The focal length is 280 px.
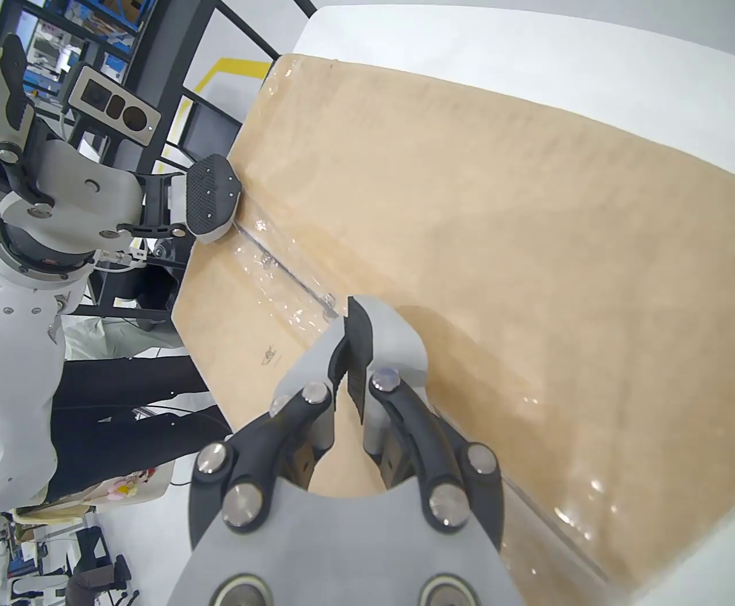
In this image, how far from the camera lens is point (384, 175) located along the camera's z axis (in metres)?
0.134

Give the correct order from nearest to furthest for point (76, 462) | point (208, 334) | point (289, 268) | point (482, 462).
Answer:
point (482, 462)
point (289, 268)
point (208, 334)
point (76, 462)

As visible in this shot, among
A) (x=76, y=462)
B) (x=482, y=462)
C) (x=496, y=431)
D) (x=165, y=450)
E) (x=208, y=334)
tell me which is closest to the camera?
(x=482, y=462)

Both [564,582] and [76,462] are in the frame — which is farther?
[76,462]

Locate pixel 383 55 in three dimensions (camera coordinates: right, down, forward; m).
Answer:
(0.030, -0.326, 0.344)

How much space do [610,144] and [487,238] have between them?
49 millimetres

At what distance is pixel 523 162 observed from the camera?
10.0cm

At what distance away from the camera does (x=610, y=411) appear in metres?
0.081

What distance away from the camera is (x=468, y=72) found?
278 mm

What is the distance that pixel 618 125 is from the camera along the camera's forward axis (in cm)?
20.2

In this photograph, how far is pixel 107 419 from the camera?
703mm

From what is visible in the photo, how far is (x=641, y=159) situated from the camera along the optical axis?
8.0cm

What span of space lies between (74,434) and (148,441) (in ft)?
0.623

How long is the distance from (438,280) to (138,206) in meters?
0.205

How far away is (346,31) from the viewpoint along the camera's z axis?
38.4cm

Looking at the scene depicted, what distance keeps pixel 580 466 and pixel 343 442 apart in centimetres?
9.7

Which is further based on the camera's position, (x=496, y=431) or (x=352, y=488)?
(x=352, y=488)

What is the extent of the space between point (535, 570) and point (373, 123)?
0.197m

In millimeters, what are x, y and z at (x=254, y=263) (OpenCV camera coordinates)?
(-71, -26, 185)

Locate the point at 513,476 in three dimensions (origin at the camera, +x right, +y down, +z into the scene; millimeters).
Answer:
(52, 60, 93)

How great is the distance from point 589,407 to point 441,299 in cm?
5.9

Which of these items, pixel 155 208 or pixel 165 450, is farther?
pixel 165 450

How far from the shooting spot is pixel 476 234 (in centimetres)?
10.8
